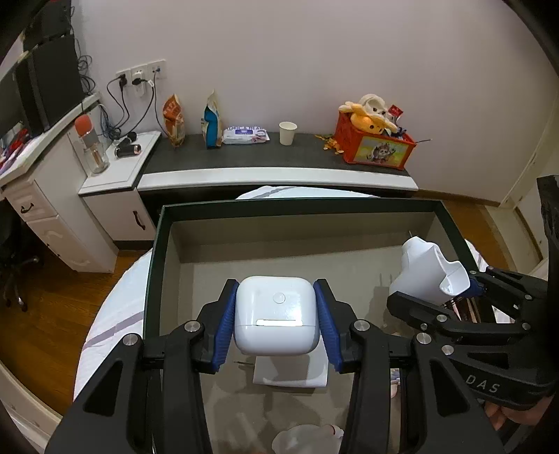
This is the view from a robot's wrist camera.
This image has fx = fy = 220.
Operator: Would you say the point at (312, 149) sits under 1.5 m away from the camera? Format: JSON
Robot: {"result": true}
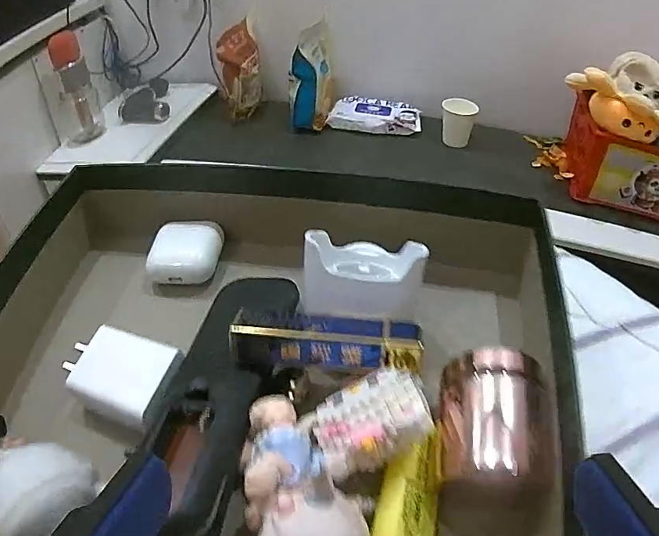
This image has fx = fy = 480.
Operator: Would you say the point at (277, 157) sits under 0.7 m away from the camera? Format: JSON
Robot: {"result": false}
